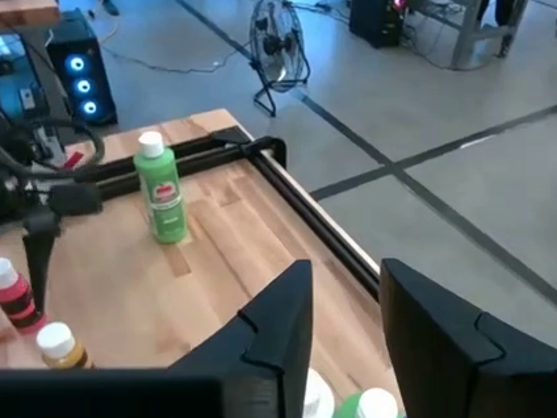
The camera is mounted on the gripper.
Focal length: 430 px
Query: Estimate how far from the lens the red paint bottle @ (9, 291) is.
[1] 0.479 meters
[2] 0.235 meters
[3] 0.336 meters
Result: 1
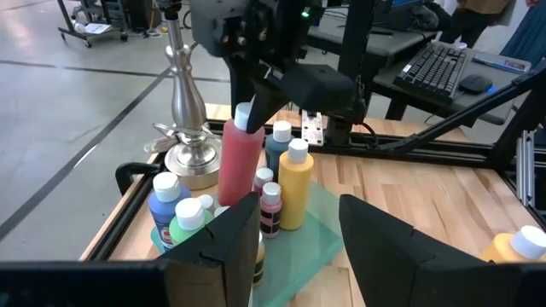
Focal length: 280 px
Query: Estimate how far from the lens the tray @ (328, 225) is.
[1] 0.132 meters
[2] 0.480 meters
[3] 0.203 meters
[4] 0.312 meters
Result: 2
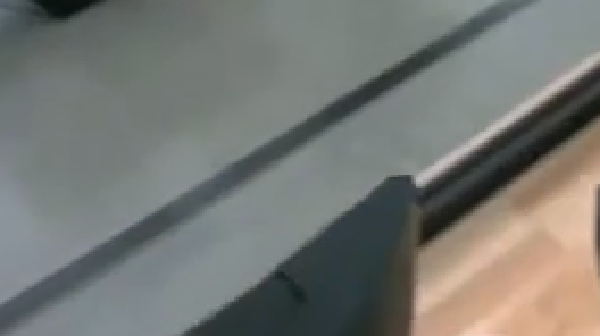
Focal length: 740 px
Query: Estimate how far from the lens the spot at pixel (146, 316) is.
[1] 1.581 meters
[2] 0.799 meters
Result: 1
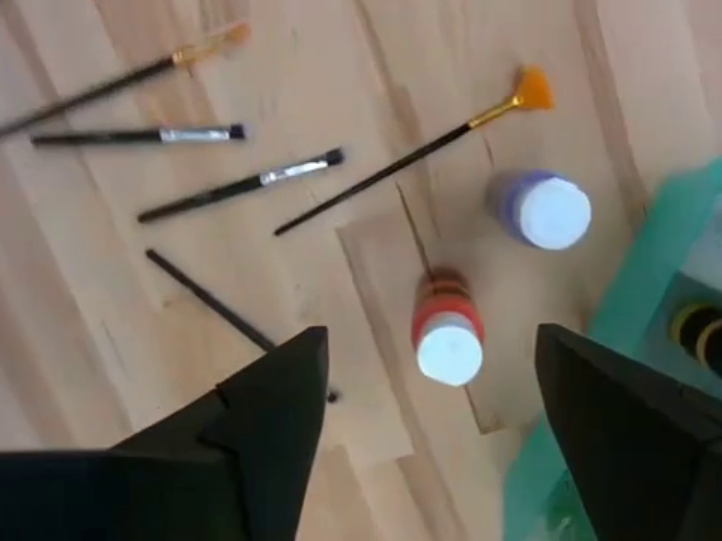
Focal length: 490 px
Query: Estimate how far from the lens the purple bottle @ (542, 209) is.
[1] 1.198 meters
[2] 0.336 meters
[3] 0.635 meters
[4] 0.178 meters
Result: 4
